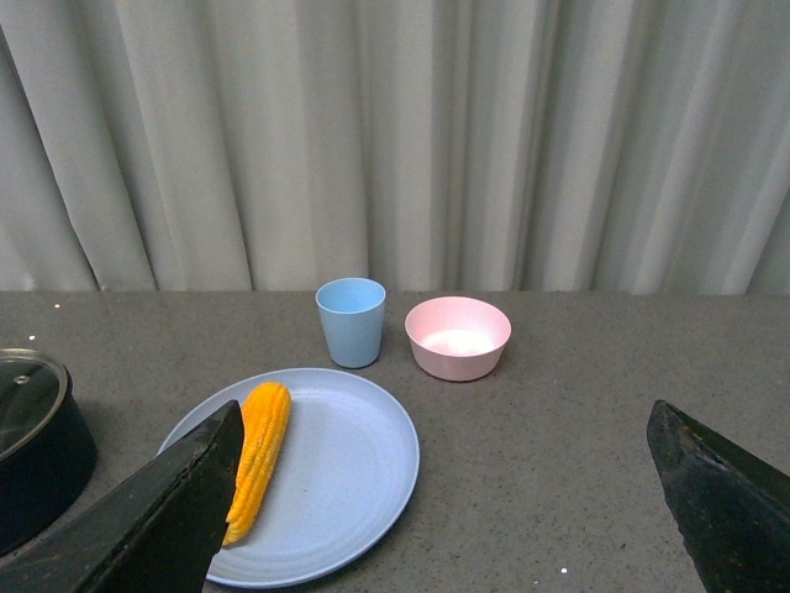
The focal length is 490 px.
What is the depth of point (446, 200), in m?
0.660
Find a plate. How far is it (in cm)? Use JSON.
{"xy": [343, 478], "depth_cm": 42.2}
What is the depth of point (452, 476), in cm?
42.7
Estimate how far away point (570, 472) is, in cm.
42.9
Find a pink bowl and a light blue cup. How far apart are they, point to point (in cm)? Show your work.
Pink bowl: at (459, 334), depth ≈ 60.6 cm
Light blue cup: at (336, 302), depth ≈ 57.1 cm
Difference across the image ≈ 15.3 cm
Depth difference = 60.6 − 57.1 = 3.5 cm
Total distance = √(difference across the image² + depth difference²) = √(15.3² + 3.5²) = 15.7 cm
